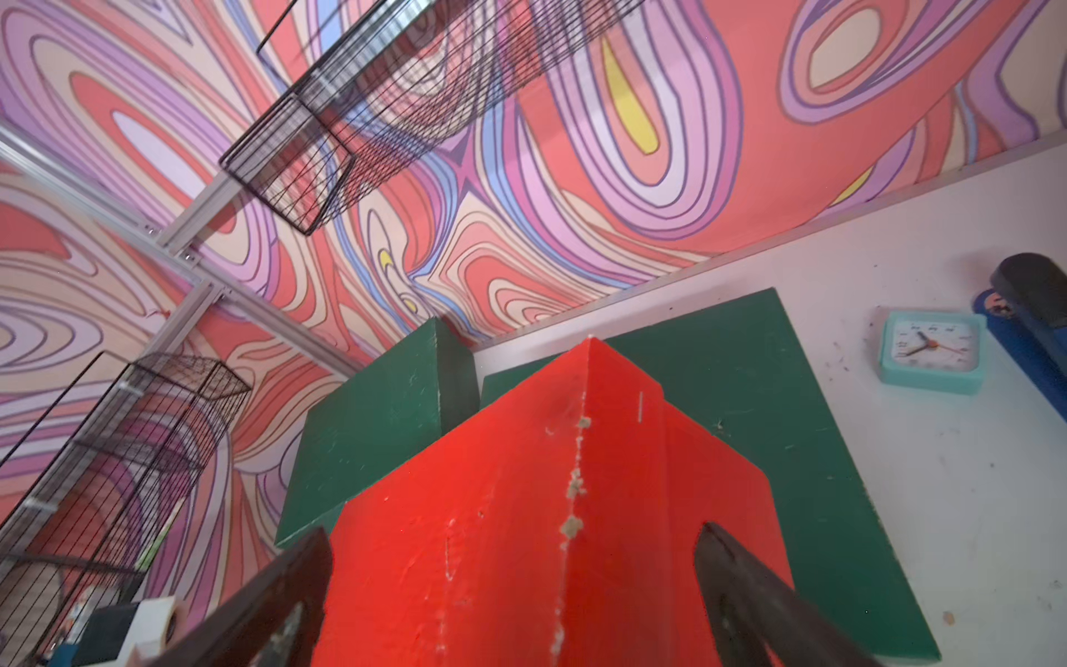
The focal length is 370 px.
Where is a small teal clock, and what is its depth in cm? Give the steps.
Location: (931, 343)
Edges: (930, 388), (937, 312)
Size in the image = √((937 − 930)² + (388 − 312)²) = 76 px
Real size ≈ 6.7 cm
Distance from the camera = focal length × real size / size in the image = 370 × 6.7 / 76 = 32.6 cm
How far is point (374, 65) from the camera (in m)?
0.43
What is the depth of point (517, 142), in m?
0.47
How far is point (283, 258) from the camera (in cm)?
66.2
